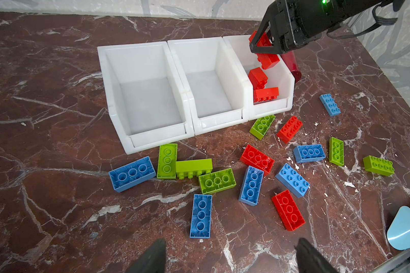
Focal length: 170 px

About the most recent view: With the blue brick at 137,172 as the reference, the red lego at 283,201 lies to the right in the picture.
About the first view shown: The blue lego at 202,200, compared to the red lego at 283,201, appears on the left side in the image.
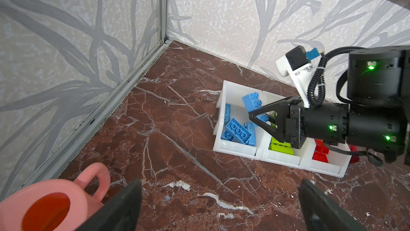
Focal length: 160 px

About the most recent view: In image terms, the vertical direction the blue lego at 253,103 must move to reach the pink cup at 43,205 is down.
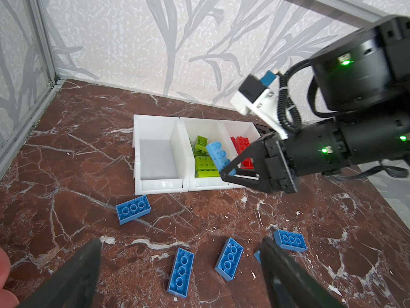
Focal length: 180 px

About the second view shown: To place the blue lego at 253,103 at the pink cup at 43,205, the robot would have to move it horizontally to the left in the image.
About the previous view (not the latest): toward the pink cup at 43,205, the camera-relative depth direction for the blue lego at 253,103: closer
